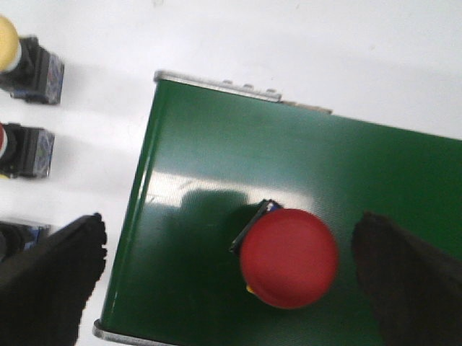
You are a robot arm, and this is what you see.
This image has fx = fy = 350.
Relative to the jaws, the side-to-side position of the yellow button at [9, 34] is 12.8 cm left.
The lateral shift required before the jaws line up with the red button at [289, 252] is 2.4 cm right.
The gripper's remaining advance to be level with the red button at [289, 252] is 2.4 cm.
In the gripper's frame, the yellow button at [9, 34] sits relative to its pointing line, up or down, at 6.6 cm up.
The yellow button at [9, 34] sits 21.0 cm from the camera.
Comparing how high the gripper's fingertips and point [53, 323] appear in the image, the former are higher.
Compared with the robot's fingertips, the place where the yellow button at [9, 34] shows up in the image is higher.
